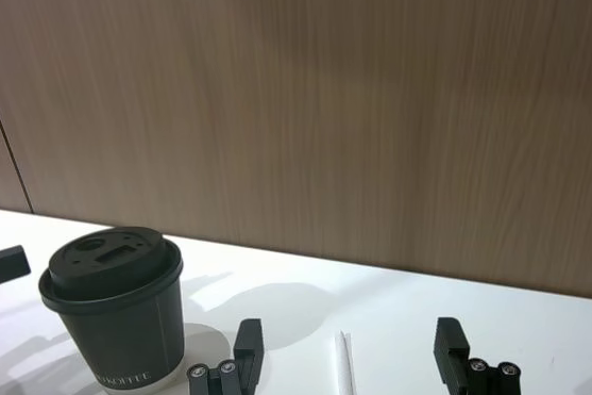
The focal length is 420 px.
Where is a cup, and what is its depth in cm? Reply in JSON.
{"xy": [110, 283], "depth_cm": 25.2}
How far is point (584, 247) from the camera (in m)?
0.373
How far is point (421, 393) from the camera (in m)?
0.303
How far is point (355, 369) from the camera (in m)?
0.324
